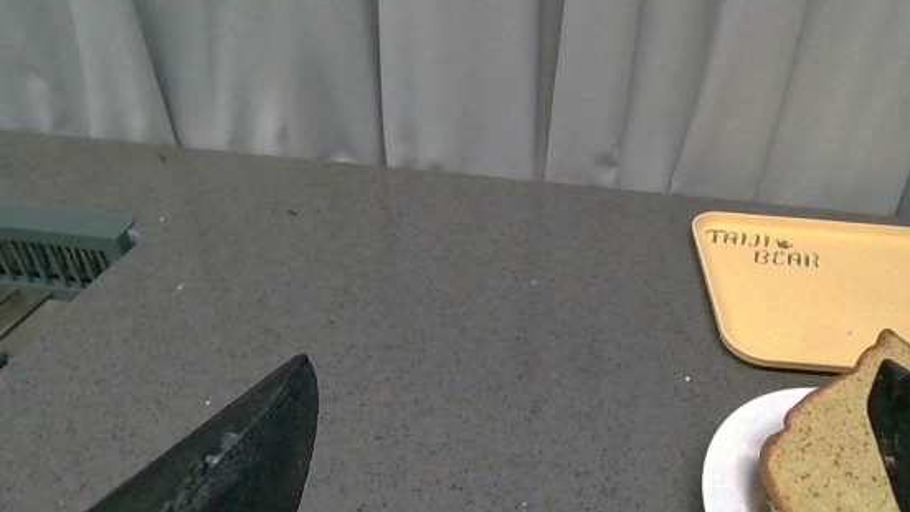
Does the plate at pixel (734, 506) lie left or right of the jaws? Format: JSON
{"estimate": "right"}
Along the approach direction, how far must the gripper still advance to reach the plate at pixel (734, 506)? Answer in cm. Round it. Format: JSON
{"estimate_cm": 17}
